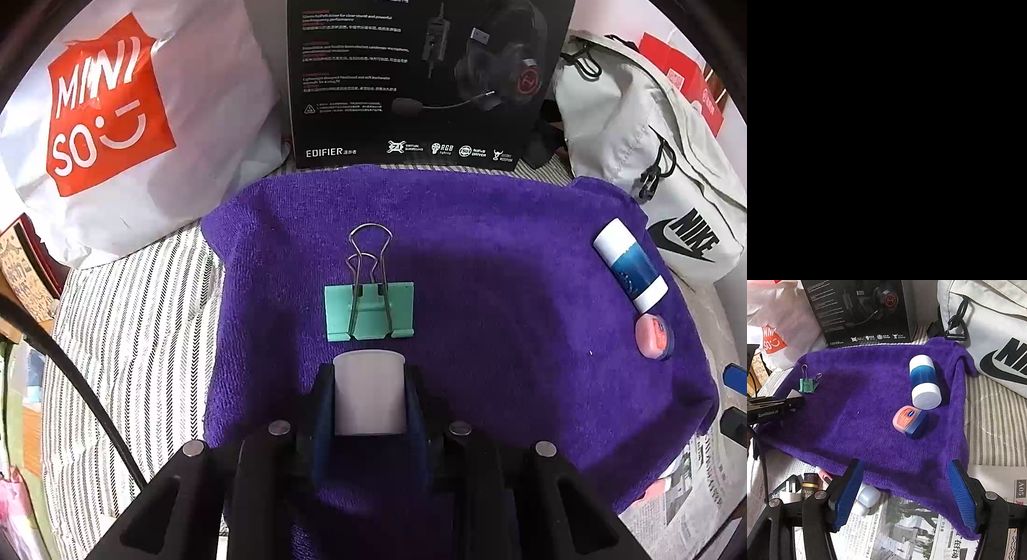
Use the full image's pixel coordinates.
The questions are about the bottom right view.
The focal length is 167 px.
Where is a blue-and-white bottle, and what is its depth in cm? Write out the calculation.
Location: (924, 382)
Edge pixels: (910, 384), (937, 380)
Apparent size = sqrt((937 - 910)**2 + (384 - 380)**2) = 27 px
Physical size ~ 3.4 cm
Depth = focal length * physical size / apparent size = 167 * 3.4 / 27 = 21.0 cm
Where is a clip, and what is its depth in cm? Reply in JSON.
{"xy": [808, 385], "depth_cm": 27.1}
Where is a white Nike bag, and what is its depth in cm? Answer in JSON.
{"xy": [1024, 330], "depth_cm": 13.9}
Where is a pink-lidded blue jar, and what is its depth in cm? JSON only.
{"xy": [909, 419], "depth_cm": 18.8}
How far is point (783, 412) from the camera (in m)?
0.190
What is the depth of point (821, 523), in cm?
5.4
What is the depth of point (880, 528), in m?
0.148
